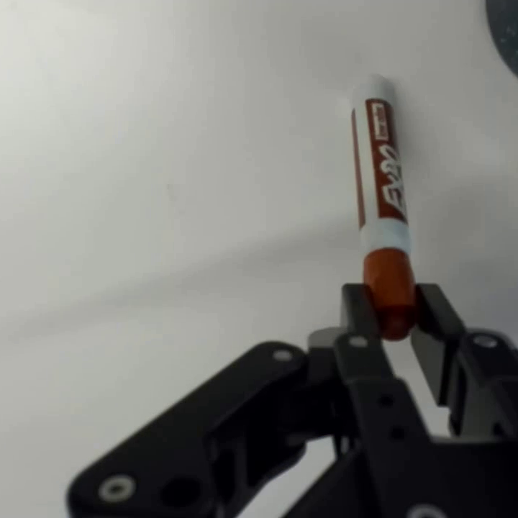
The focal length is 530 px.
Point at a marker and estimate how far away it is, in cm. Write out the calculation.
Location: (383, 231)
Edges: (358, 210), (405, 205)
Apparent span = √((405 - 358)² + (210 - 205)²) = 47 px
Actual span ≈ 1.6 cm
Depth = focal length × actual span / apparent span = 530 × 1.6 / 47 = 18.0 cm
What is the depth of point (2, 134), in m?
0.231
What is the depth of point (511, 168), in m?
0.248
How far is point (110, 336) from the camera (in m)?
0.257
